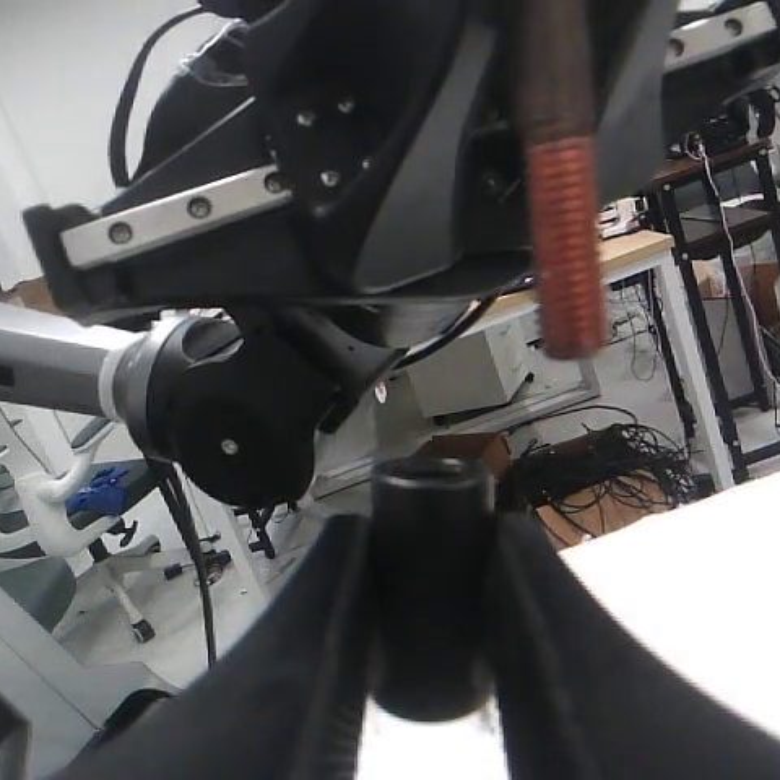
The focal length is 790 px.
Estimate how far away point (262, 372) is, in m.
0.270
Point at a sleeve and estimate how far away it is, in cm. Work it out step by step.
Position in the image: (429, 652)
Edges: (424, 722), (436, 457)
Span in pixels = √((436 − 424)² + (722 − 457)²) = 265 px
Real span ≈ 3.5 cm
Distance from the camera = focal length × real span ÷ span in pixels = 790 × 3.5 ÷ 265 = 10.4 cm
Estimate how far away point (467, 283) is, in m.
0.167
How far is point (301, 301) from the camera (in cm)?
17.0
